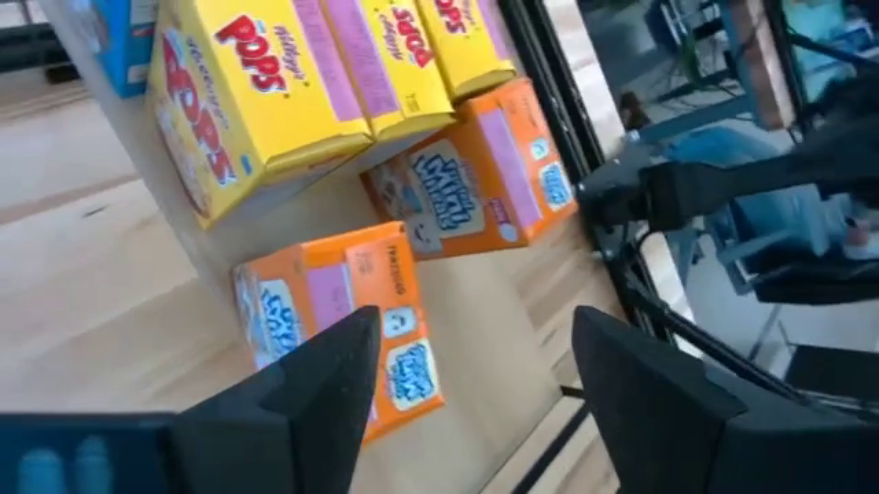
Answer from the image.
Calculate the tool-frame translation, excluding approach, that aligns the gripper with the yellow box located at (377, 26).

The gripper should go 0.035 m left and 0.078 m up.

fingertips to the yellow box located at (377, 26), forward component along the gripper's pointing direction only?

Something like 0.091 m.

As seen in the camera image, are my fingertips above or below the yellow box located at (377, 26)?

The fingertips appear below the yellow box located at (377, 26) in the camera image.

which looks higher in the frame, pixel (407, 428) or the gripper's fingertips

In the frame, the gripper's fingertips appear higher than pixel (407, 428).

